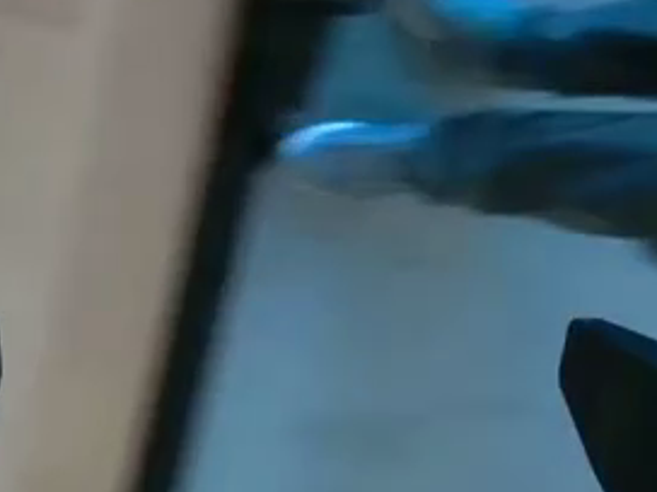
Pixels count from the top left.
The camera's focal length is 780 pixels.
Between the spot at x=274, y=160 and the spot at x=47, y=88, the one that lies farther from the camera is the spot at x=274, y=160.
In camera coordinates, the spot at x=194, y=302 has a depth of 33.9 centimetres.
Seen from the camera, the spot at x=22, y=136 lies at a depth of 28.6 centimetres.
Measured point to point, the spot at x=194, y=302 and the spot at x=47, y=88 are 11.2 centimetres apart.
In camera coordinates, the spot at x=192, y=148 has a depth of 32.0 centimetres.
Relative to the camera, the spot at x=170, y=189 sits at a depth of 32.0 centimetres.
